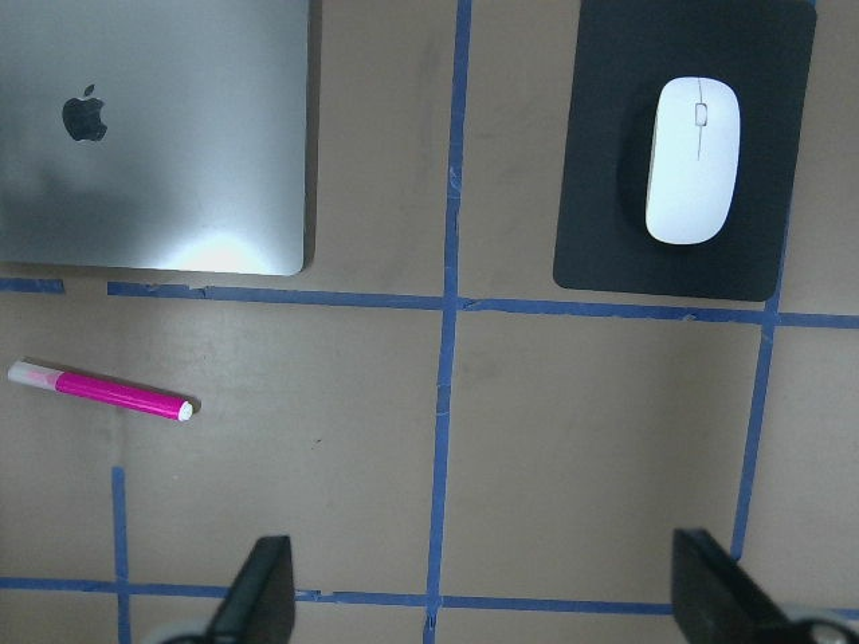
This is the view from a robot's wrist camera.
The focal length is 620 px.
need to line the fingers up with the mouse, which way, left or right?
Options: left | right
right
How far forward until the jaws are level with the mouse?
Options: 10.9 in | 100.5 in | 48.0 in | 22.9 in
10.9 in
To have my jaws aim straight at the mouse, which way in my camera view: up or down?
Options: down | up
up
